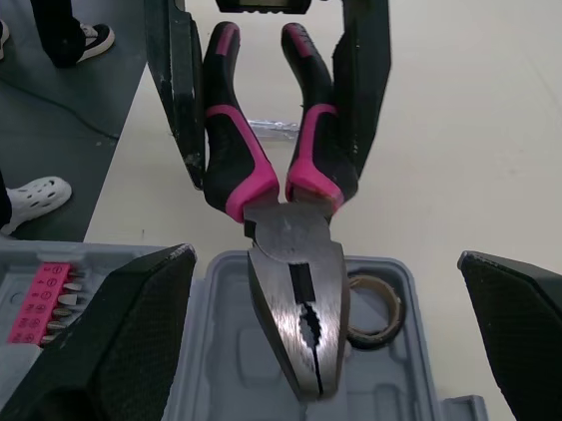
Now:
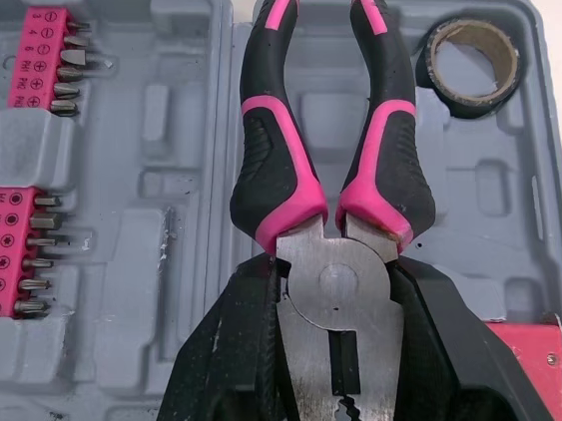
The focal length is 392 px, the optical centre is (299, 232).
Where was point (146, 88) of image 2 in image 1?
hidden
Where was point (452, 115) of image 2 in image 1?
[354, 347]
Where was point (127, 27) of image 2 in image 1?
hidden
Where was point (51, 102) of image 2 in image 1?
[42, 337]
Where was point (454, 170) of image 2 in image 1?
[356, 394]
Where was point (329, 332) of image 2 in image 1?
moved
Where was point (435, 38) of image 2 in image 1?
hidden
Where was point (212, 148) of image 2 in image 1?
hidden
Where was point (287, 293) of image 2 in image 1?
on the gripper
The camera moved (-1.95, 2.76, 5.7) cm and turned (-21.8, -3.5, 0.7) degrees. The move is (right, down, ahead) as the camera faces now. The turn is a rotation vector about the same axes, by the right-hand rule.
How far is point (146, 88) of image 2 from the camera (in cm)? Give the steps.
Same point in image 1: hidden, so can't triangulate
Estimated depth ≈ 15.7 cm
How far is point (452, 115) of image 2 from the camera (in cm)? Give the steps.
Same point in image 1: (354, 347)
Lens distortion: small
Without the rotation = (354, 347) rotated by (21.8, 3.5, -0.7) degrees = (377, 194)
Parallax in y = 194 - 115 = 79 px
Pixels from centre = 194 - 232 = -38 px
Depth = (focal length · move down - pixels from centre · move ahead) / parallax = (392 · 2.76 - (-38) · 5.7) / 79 = (1081.92 - (-216.6)) / 79 = 1298.52 / 79 = 16.4 cm
